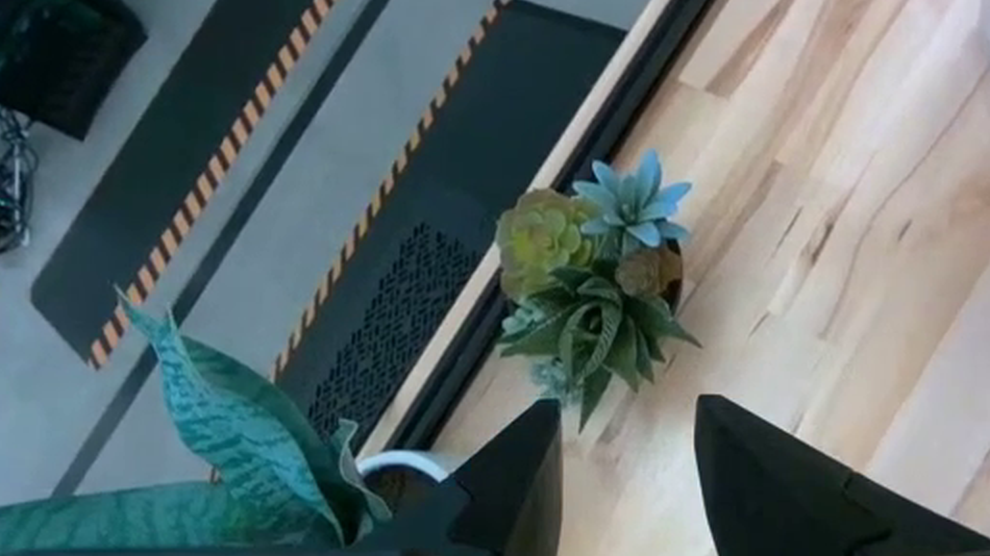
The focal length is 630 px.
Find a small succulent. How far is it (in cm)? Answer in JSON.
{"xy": [593, 281], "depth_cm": 29.2}
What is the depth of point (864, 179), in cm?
36.3
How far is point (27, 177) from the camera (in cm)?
215.4
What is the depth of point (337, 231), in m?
1.614
